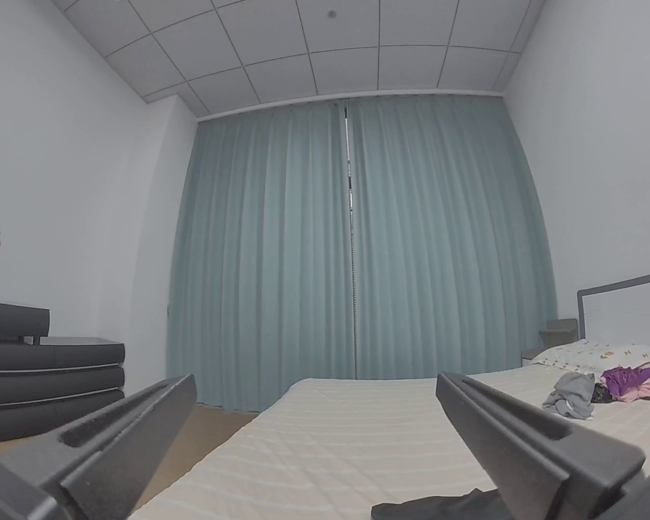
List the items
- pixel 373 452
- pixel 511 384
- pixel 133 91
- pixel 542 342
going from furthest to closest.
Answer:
pixel 133 91
pixel 542 342
pixel 511 384
pixel 373 452

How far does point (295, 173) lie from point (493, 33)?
2.146 m

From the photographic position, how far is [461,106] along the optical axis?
88.29 inches

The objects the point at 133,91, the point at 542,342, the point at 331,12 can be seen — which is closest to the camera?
the point at 331,12

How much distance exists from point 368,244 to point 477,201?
100.5 cm

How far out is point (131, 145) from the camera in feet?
6.864

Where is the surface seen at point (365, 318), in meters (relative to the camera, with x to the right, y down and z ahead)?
(0.297, 0.434, 1.942)

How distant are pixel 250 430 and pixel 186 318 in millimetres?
1660

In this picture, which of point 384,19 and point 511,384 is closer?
point 511,384

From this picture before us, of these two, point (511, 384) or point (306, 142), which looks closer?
point (511, 384)

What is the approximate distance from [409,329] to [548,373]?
3.192 ft

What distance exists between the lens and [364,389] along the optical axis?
4.449 ft

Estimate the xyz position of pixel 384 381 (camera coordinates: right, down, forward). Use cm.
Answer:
(36.1, 73.3, 150.8)

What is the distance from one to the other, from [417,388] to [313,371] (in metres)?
0.849

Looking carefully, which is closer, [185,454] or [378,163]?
[185,454]

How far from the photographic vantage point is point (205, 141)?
2528mm

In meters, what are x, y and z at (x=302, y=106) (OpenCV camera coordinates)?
(-0.221, -1.565, 2.458)

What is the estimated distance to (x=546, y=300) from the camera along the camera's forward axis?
1785mm

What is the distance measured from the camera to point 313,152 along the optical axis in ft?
7.573

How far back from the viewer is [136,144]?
210.1 centimetres

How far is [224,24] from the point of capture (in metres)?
1.523

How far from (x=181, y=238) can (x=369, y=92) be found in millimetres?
2323

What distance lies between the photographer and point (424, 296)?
1.921 metres
